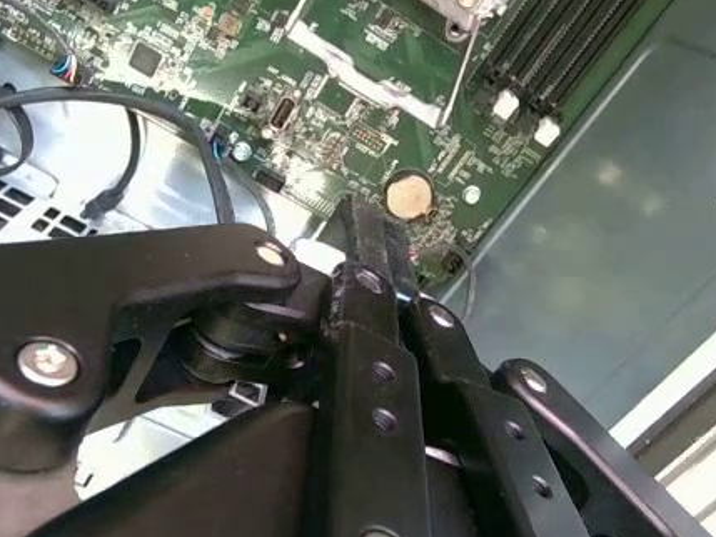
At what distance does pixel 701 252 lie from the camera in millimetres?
183

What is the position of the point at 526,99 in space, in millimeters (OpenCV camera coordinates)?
(67, -67, 268)

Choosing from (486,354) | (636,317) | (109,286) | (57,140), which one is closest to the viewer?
(109,286)

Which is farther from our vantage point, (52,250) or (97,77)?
(97,77)

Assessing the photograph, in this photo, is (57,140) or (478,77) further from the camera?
(57,140)

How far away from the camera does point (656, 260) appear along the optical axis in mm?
197

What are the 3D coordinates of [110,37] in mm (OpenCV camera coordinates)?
(-100, -94, 261)

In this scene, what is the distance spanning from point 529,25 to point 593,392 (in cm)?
15.1

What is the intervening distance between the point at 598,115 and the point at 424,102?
0.229 ft

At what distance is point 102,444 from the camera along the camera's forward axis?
253 millimetres

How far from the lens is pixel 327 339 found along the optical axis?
0.102 metres

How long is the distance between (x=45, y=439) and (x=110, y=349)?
0.014 m

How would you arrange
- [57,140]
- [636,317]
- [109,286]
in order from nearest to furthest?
[109,286]
[636,317]
[57,140]

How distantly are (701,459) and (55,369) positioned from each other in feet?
1.363

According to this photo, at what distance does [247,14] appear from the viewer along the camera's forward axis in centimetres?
25.8

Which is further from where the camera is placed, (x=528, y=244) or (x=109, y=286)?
(x=528, y=244)

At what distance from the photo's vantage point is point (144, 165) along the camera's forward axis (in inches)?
11.76

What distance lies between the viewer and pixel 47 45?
261 millimetres

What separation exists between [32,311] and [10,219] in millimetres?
234

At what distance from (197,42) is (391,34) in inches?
3.06

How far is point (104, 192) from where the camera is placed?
297 millimetres

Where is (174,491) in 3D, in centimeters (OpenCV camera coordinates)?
(-1.9, 2.3, 6.6)

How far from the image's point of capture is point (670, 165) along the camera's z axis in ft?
0.706
